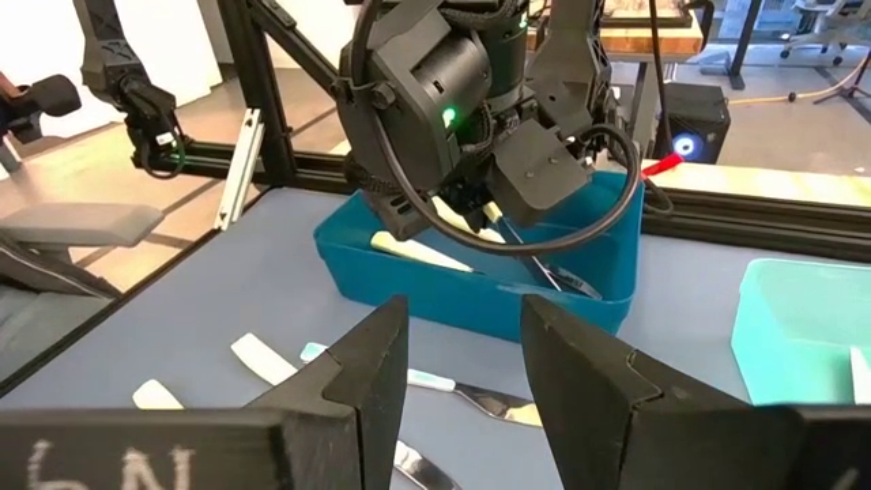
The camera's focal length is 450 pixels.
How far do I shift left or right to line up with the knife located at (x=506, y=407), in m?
Right: 0.04 meters.

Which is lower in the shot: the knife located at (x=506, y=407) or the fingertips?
The knife located at (x=506, y=407).

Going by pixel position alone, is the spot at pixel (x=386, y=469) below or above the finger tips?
Below.

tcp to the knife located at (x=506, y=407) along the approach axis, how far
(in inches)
Around 6 inches.

